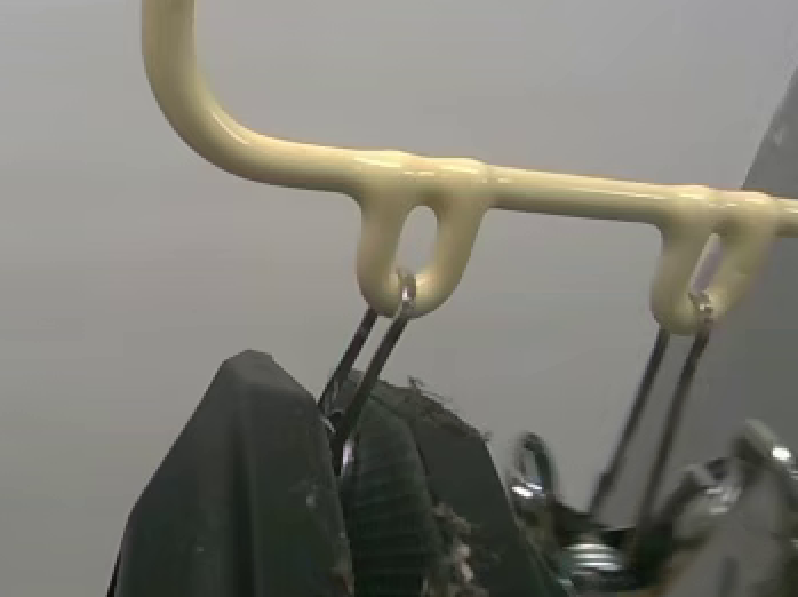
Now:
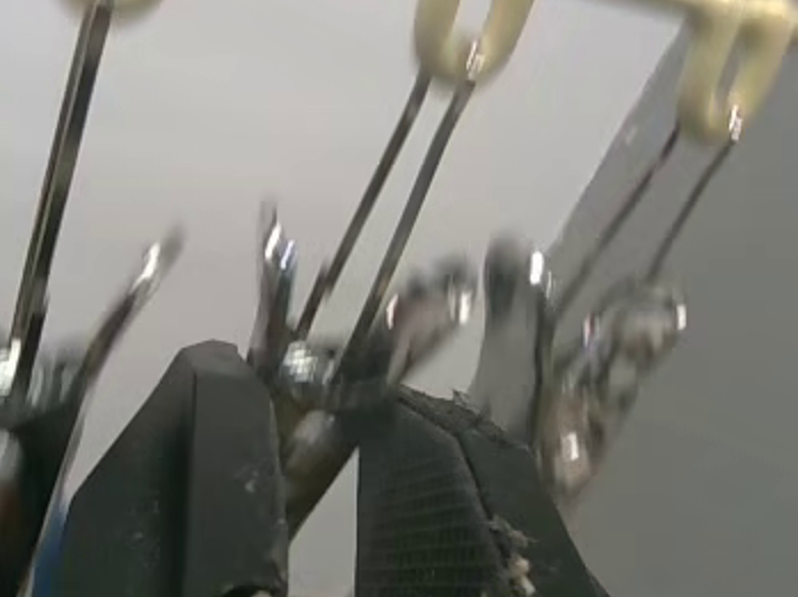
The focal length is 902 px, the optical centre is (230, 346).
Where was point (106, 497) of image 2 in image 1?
on the gripper
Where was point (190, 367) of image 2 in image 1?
on the gripper
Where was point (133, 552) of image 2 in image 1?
on the gripper
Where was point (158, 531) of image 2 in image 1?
on the gripper
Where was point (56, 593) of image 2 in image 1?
on the gripper
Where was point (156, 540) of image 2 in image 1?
on the gripper
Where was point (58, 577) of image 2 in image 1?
on the gripper
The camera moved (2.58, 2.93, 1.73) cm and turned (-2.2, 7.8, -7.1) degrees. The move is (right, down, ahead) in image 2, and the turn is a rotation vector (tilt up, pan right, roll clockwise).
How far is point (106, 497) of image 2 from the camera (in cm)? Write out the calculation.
Match in image 1: it moves with the camera, so can't triangulate
Estimated depth ≈ 7.6 cm
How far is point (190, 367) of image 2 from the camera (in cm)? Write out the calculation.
Match in image 1: it moves with the camera, so can't triangulate
Estimated depth ≈ 9.1 cm
